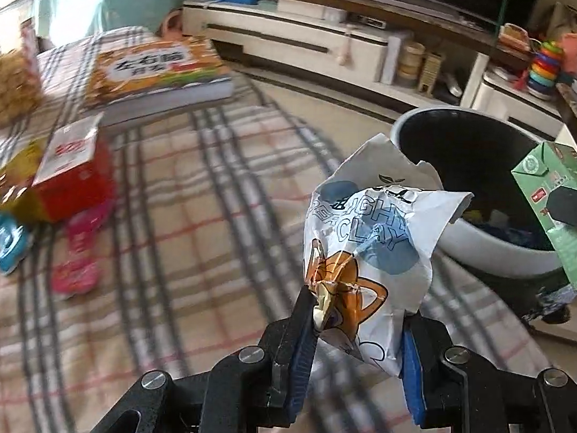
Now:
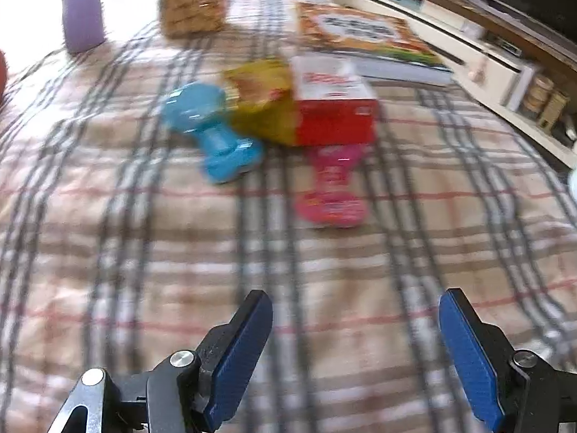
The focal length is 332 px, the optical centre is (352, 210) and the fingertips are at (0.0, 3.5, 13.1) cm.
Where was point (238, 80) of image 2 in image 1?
[8, 175]
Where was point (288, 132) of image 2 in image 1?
[44, 211]
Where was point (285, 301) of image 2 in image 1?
[51, 369]
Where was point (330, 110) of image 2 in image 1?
[57, 185]
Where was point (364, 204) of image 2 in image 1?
[107, 262]
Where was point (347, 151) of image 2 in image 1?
[91, 213]
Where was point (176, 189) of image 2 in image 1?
out of view
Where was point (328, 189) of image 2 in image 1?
[74, 258]
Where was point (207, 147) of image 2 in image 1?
[0, 242]
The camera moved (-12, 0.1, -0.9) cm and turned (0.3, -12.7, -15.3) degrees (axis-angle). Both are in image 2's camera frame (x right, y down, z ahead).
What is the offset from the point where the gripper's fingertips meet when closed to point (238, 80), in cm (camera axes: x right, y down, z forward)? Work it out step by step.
Same point in image 1: (8, 175)
Lens distortion: too large to triangulate
Estimated depth ≈ 18.4 cm
Right of the camera ≈ -6.9 cm
Down from the camera ≈ -7.9 cm
Offset = (right, down, depth) - fingertips = (-6.9, -7.9, 18.4) - (0.0, 3.5, 13.1) = (-6.9, -11.4, 5.3) cm
Between the fingers? no
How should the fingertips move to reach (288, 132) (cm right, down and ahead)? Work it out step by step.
Same point in image 1: (44, 211)
Lens distortion: too large to triangulate
Estimated depth ≈ 19.9 cm
Right of the camera = (x - centre x) × depth / focal length = (288 - 352) × 19.9 / 332 = -3.8 cm
Down from the camera = (y - centre y) × depth / focal length = (132 - 210) × 19.9 / 332 = -4.7 cm
Offset = (right, down, depth) - fingertips = (-3.8, -4.7, 19.9) - (0.0, 3.5, 13.1) = (-3.8, -8.2, 6.8) cm
Between the fingers? no
